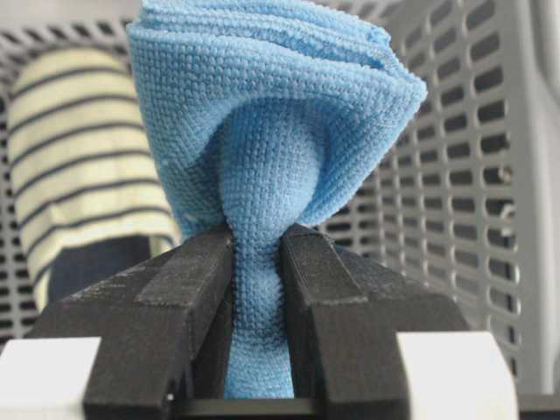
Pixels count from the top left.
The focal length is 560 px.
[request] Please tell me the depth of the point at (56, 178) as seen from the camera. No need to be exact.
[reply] Approximately 0.36 meters.
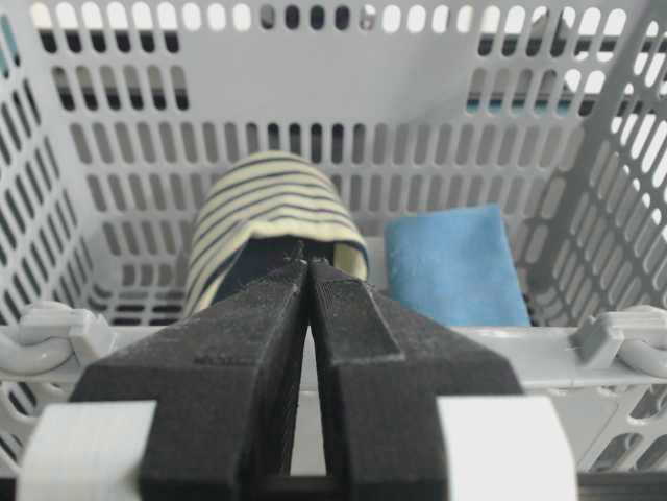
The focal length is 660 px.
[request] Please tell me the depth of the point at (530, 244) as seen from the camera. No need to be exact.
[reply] Approximately 0.54 meters.
